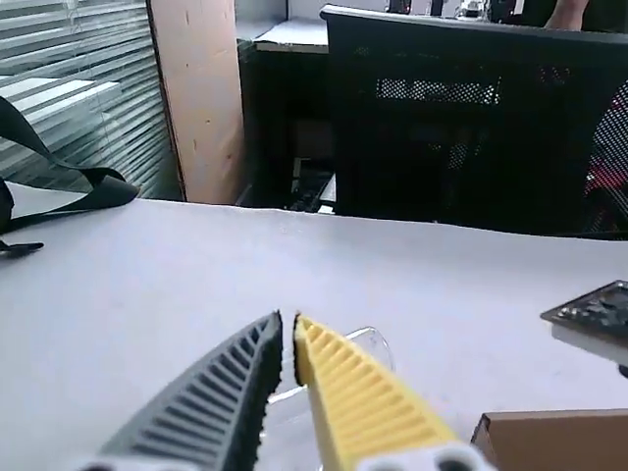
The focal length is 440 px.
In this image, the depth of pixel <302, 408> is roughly 27.0 centimetres.
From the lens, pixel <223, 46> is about 110.3 centimetres away.
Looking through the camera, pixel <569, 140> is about 49.8 centimetres away.
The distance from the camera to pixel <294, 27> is 160.2 centimetres.
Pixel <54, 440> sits 24.9 centimetres from the camera.
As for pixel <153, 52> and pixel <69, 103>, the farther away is pixel <153, 52>.
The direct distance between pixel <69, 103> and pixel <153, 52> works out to 23.3 centimetres.
